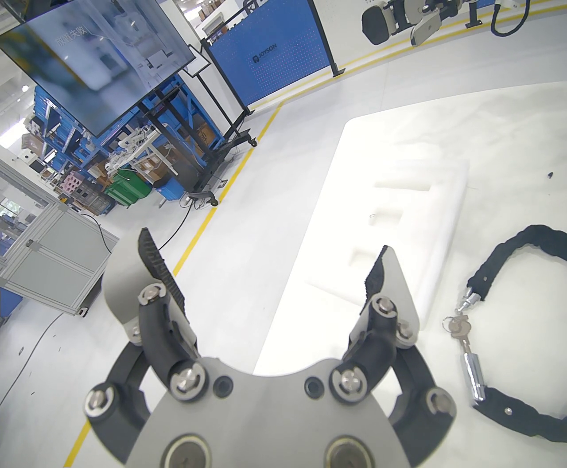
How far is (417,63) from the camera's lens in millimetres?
1850

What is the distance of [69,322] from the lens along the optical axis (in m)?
2.308

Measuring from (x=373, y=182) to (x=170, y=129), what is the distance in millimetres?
2574

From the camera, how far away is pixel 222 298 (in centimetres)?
134.7

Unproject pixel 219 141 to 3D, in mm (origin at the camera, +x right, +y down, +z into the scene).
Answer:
(-751, -1394, 3037)

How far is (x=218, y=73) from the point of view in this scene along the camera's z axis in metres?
3.201

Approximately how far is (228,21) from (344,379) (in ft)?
12.762

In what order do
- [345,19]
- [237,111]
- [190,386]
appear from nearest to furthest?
[190,386] → [345,19] → [237,111]

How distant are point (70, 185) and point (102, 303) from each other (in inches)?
135.52

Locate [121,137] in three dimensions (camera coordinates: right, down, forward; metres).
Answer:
(-2.377, -1.597, 3.233)

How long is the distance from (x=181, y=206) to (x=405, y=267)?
2737 millimetres

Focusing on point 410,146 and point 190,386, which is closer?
point 190,386

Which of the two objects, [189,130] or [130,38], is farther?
[189,130]

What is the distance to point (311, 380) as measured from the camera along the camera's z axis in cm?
6.0

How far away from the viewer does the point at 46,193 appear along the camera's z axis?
199.2 cm

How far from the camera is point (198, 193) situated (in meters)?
2.213

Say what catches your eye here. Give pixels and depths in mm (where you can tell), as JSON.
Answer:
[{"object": "chain", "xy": [499, 256]}, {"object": "silver key", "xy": [461, 329], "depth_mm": 255}]

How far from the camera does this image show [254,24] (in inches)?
98.80
